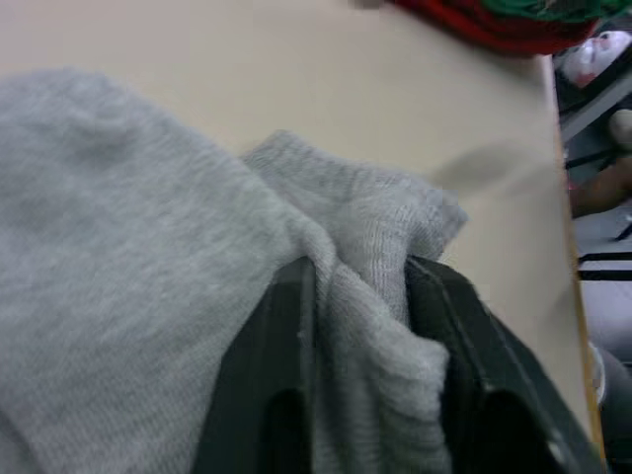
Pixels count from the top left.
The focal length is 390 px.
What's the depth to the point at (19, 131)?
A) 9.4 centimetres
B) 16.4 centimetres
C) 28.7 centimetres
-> A) 9.4 centimetres
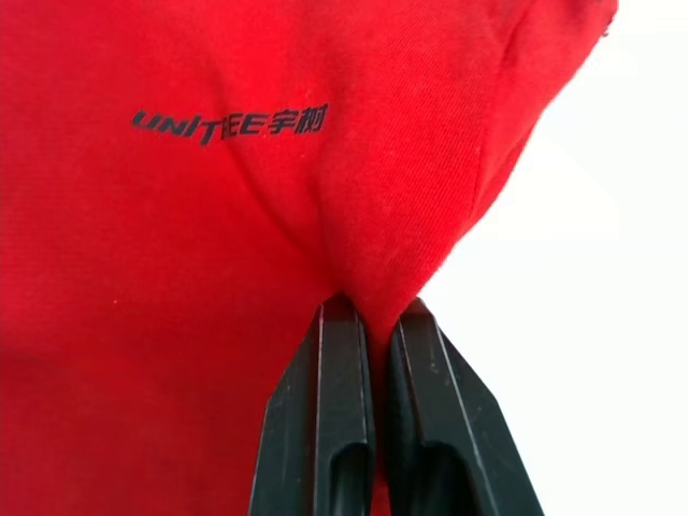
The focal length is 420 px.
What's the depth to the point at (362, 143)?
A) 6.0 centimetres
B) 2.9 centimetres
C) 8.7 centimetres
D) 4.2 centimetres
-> C) 8.7 centimetres
